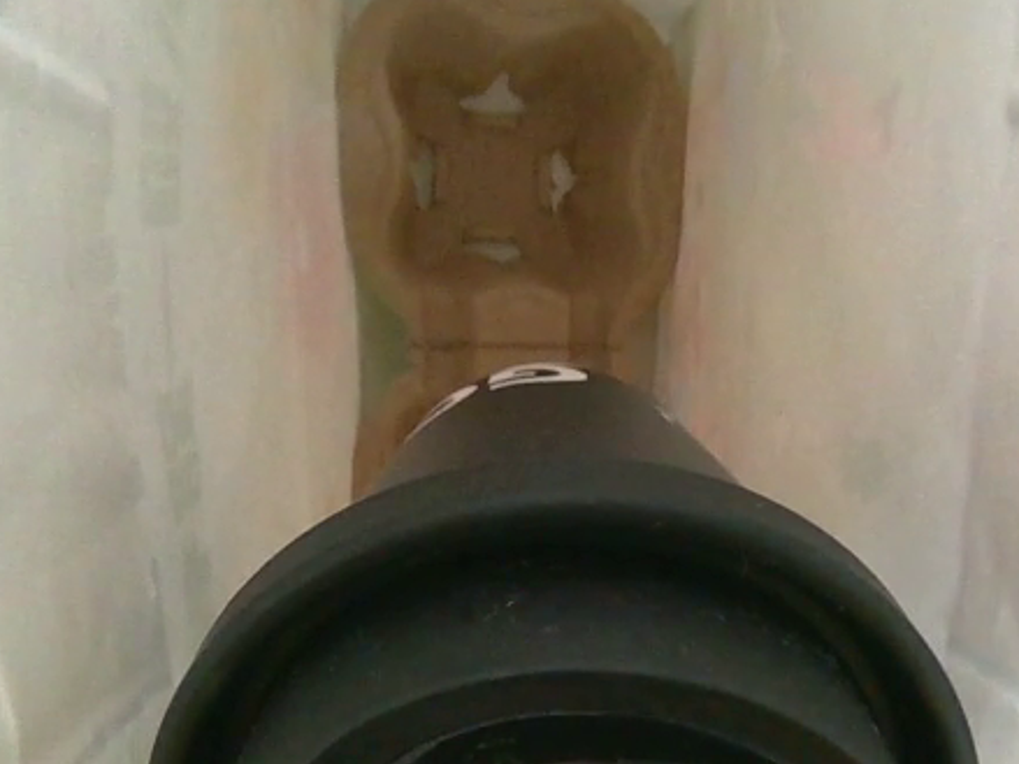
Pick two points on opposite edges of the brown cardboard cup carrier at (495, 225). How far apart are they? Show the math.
Physical size ≈ 10.4 cm
Opposite edges: (346, 230), (680, 219)
Size in pixels = √((680 - 346)² + (230 - 219)²) = 334 px
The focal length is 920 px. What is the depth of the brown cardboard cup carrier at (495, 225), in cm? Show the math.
Distance = focal length × physical size / size in pixels = 920 × 10.4 / 334 = 28.6 cm
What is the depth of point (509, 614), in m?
0.077
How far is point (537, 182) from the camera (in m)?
0.313
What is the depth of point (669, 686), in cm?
7.1
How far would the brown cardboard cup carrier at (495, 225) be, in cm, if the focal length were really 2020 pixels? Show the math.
Distance = focal length × physical size / size in pixels = 2020 × 10.4 / 334 = 62.9 cm
